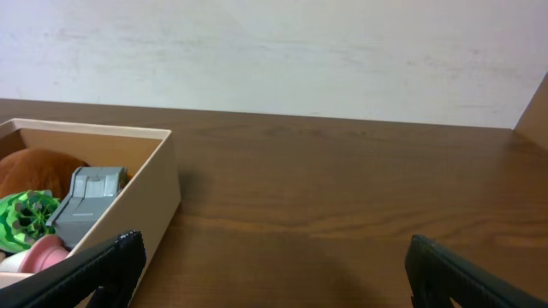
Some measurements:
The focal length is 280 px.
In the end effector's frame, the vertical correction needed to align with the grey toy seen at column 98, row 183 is 6.8 cm down.
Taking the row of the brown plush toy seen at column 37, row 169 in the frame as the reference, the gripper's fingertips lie below it.
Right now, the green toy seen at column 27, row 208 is 24.9 cm from the gripper tips.
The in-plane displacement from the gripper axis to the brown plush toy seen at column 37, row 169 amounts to 23.1 cm to the left and 5.6 cm down.
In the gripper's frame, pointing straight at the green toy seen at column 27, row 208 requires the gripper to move down.
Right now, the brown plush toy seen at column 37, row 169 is 28.9 cm from the gripper tips.
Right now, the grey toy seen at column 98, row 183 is 24.2 cm from the gripper tips.
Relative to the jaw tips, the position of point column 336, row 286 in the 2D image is lower.
